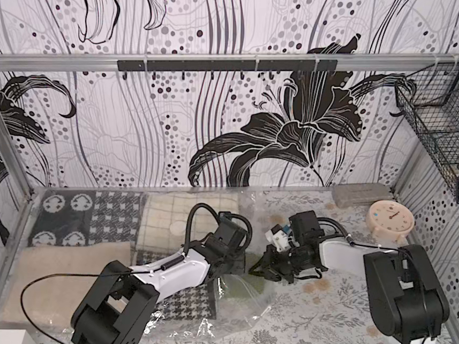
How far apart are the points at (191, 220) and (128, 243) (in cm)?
31.3
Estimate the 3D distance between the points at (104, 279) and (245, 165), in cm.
75.2
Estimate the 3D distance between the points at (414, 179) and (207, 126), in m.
0.665
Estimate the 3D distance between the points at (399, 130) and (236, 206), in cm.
51.0
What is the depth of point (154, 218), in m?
1.097
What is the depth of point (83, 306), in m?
0.580
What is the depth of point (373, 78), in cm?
99.5
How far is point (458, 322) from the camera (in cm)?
99.4
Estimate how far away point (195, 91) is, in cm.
102.2
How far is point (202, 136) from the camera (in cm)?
113.7
